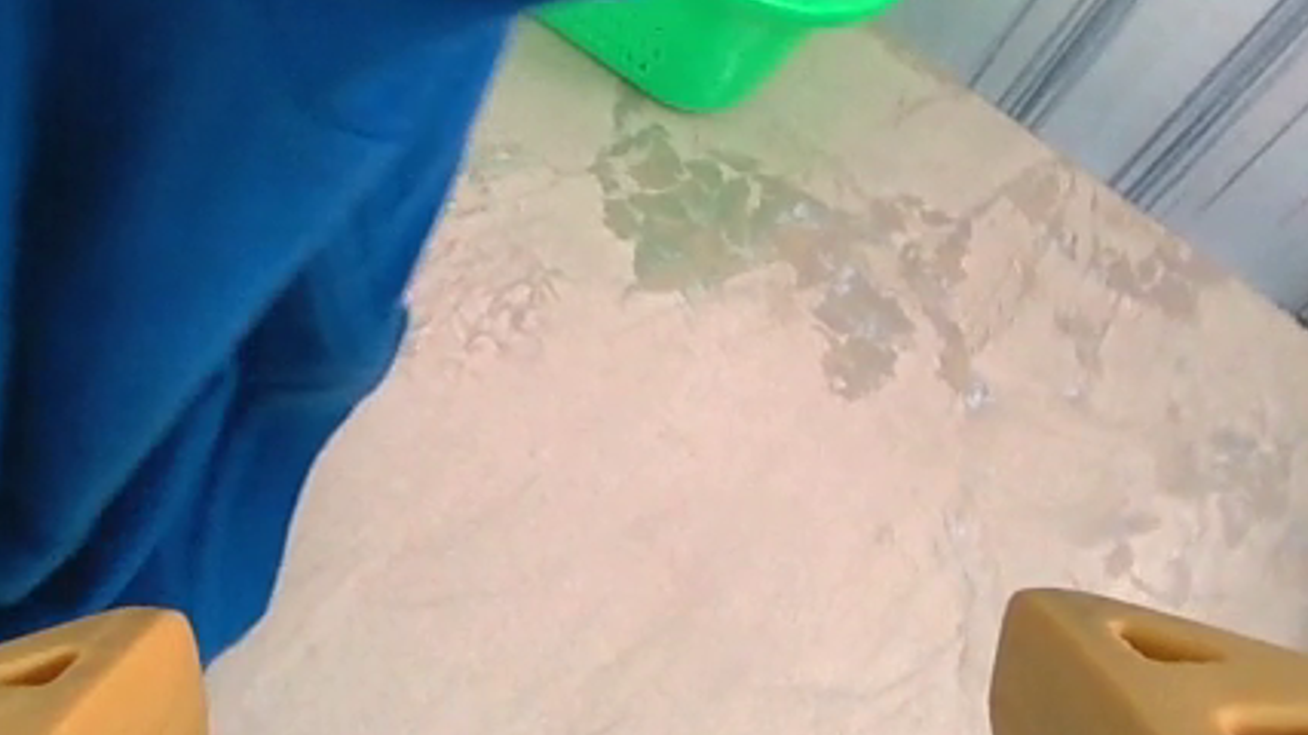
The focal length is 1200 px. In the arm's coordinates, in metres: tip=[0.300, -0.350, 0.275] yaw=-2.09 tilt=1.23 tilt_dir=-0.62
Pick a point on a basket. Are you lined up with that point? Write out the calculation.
Basket: pixel (703, 32)
Spot straight below the gripper: below the image
Gap right in the image ≈ 0.101 m
Gap up in the image ≈ 0.340 m
Image right, in the arm's axes = (cos(yaw), sin(yaw)) = (cos(-2.09), sin(-2.09)) = (-0.496, -0.868)
Image up, in the arm's axes = (-sin(yaw), cos(yaw)) = (0.868, -0.496)
Move = gap right × image right + gap up × image up = 0.101 × (-0.496, -0.868) + 0.340 × (0.868, -0.496) = (0.245, -0.256) m
Target = tip + move = (0.300, -0.350) + (0.245, -0.256) = (0.545, -0.606) m
Distance to move = √(0.245² + (-0.256)²) = 0.354 m
Lined up (within 0.02 m)? 0.354 ≥ 0.02, so no
